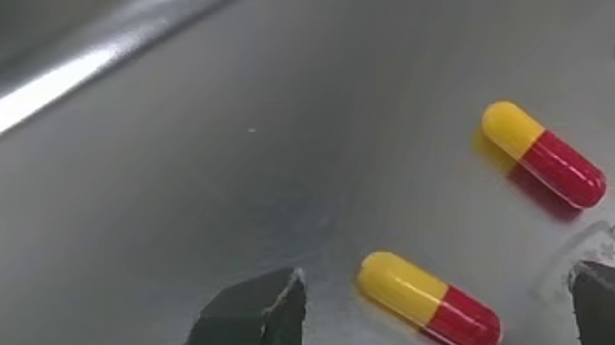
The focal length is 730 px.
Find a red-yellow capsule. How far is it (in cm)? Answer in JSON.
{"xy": [436, 306], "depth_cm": 11.0}
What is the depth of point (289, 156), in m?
0.119
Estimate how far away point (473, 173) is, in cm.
12.4
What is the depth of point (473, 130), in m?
0.127
